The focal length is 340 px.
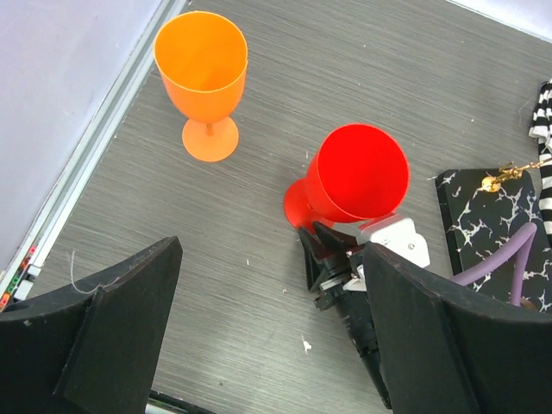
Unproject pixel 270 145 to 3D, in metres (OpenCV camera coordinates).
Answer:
(-0.008, -0.086, 0.462)

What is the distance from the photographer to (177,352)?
381 millimetres

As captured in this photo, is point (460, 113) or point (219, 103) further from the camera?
point (460, 113)

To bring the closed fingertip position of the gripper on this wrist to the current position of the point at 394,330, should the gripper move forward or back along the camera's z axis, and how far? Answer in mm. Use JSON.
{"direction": "back", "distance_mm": 39}

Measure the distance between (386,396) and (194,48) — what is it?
37.4 cm

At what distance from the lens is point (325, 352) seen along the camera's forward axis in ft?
1.32

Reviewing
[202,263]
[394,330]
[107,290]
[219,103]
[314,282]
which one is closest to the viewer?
[107,290]

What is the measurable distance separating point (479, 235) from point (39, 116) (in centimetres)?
56.5

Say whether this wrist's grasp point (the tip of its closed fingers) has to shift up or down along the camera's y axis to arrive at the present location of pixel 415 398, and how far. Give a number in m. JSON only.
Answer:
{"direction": "down", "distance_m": 0.037}

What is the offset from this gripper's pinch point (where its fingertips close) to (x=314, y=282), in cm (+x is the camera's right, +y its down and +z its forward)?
(4.3, 6.2, 21.3)

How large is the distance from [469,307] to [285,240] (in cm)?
35.7

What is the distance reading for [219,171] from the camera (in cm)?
44.3

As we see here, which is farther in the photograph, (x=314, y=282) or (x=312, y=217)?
(x=312, y=217)

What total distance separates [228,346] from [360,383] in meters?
0.16

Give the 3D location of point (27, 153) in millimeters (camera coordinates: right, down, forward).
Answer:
(-290, -65, 389)

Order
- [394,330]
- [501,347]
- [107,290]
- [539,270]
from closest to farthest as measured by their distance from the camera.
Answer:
1. [501,347]
2. [107,290]
3. [394,330]
4. [539,270]

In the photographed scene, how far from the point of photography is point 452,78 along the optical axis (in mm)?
531

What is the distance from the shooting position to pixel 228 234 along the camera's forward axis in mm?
423

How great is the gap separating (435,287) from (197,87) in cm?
35.2

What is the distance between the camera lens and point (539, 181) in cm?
50.3

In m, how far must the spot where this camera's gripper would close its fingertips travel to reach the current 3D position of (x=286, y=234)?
0.28

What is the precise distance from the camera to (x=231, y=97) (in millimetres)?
316

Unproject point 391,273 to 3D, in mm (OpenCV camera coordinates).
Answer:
(39, 22, 114)

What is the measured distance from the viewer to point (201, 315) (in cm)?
39.5

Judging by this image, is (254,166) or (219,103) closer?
(219,103)

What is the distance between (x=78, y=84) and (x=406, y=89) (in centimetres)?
46.3

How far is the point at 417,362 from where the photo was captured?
0.306 ft
